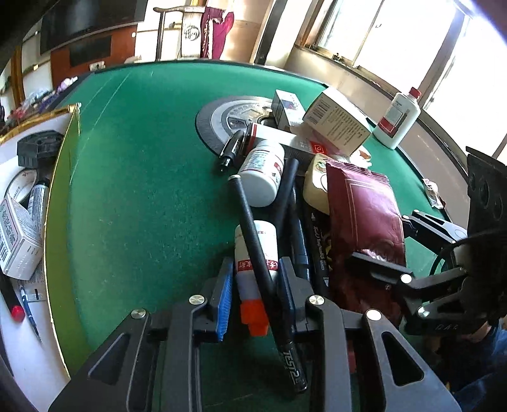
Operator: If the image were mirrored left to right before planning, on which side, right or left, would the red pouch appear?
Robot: Left.
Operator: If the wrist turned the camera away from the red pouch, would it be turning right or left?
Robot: Left.
